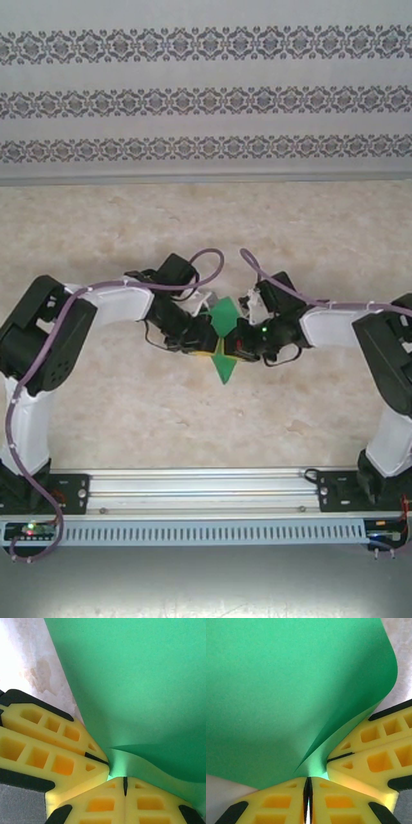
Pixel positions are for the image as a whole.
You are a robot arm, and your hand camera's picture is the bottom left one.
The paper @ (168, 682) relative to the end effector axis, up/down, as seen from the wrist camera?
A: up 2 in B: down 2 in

A

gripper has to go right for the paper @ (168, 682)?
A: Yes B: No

A

